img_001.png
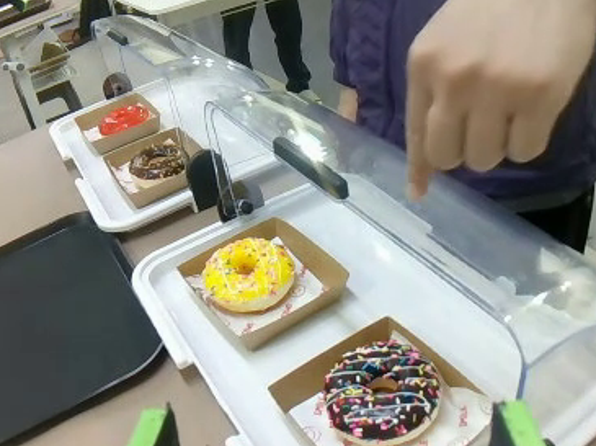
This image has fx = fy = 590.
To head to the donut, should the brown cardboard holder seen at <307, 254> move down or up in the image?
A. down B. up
A
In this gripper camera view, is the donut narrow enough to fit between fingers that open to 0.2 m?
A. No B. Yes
B
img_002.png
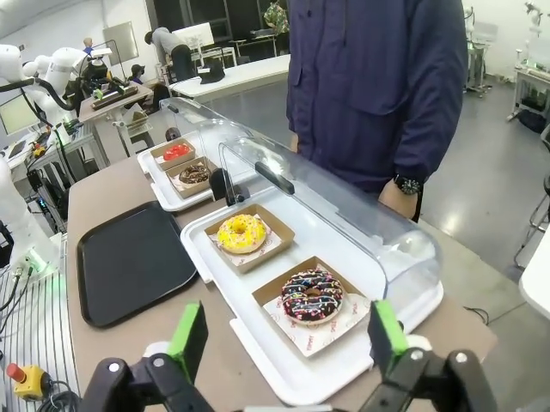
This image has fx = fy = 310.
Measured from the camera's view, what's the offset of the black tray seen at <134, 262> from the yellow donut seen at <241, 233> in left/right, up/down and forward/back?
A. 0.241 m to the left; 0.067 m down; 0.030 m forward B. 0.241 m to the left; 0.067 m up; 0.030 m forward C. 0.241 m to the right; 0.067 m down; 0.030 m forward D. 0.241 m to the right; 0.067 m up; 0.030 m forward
A
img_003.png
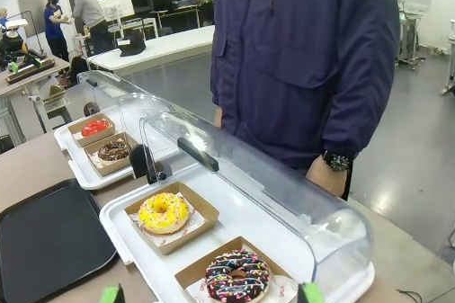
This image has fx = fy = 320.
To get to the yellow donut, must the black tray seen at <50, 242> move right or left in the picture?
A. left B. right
B
